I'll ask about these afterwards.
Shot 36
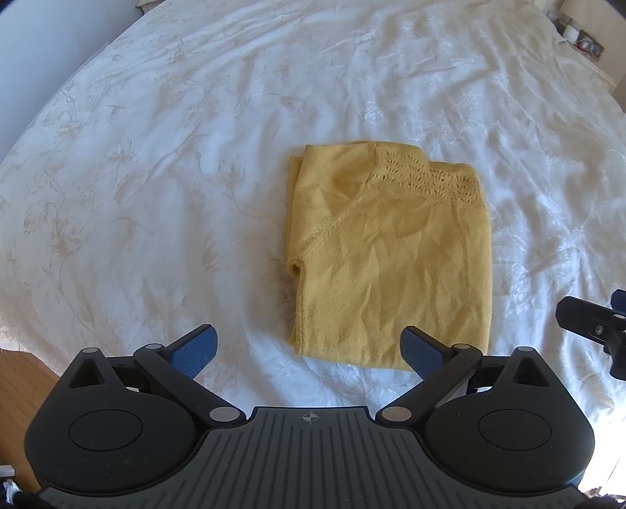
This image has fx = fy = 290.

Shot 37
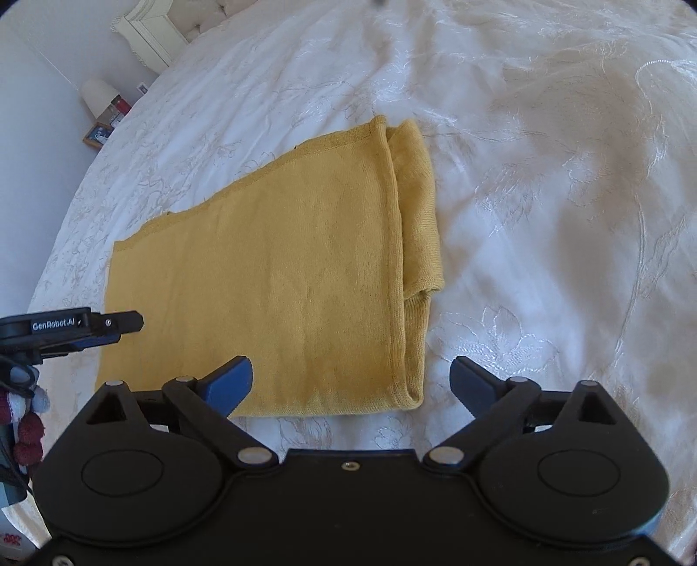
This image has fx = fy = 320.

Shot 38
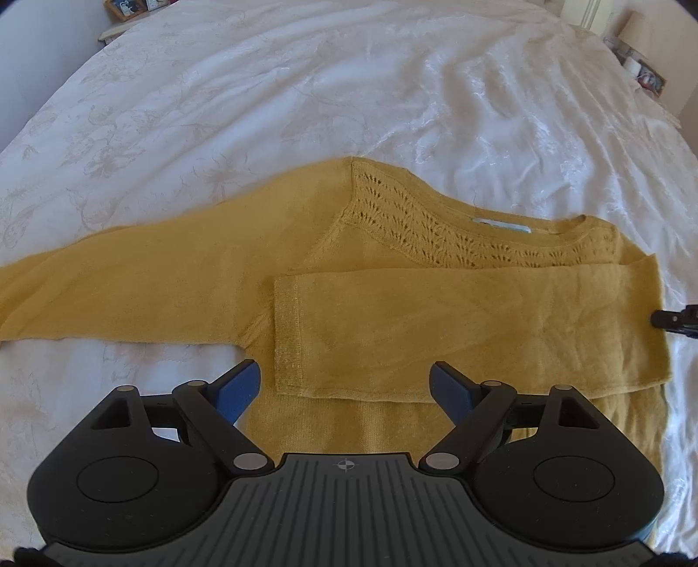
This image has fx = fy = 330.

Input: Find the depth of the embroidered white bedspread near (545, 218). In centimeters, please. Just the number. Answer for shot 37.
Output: 17.4
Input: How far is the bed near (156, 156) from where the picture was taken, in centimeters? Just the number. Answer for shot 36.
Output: 33.9
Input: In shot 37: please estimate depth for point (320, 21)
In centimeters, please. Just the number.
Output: 54.3
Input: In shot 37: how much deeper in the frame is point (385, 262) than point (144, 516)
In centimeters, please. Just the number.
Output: 17.4
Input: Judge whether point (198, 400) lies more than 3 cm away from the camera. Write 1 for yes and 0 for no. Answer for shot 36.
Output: 1
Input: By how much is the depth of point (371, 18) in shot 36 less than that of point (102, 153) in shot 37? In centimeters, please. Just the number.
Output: 25.0
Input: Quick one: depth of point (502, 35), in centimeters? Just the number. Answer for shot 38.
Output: 54.2
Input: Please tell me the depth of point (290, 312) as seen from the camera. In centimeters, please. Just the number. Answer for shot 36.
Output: 25.9
